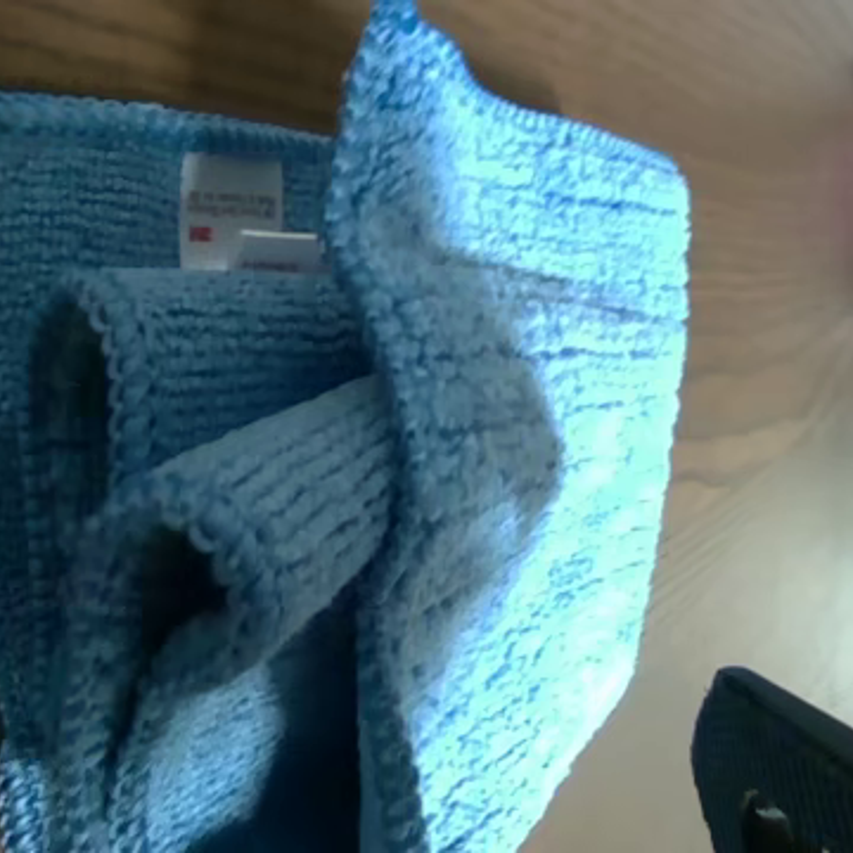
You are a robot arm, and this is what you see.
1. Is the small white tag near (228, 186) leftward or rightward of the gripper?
left
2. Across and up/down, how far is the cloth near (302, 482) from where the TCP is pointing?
left: 2 mm, up: 35 mm
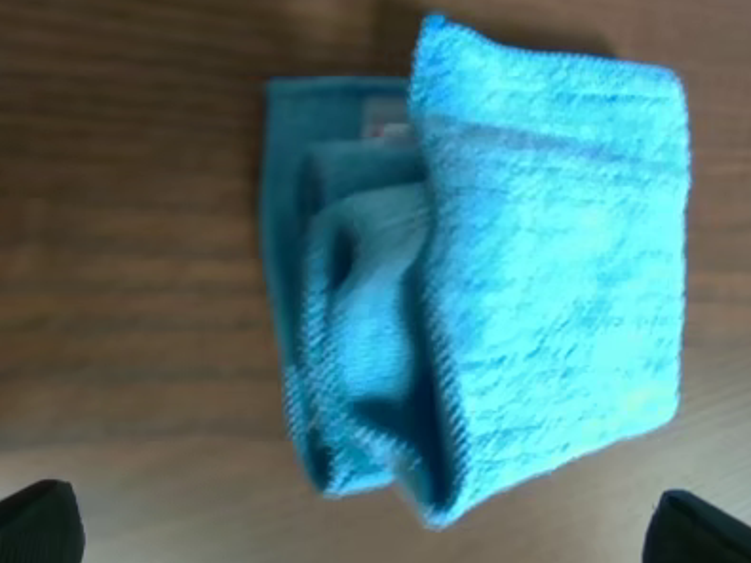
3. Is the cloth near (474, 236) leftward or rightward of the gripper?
right
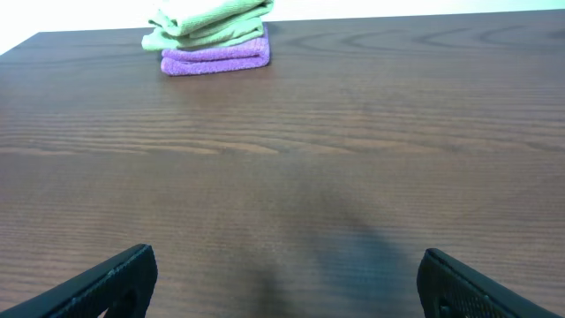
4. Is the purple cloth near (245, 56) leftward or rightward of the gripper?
left
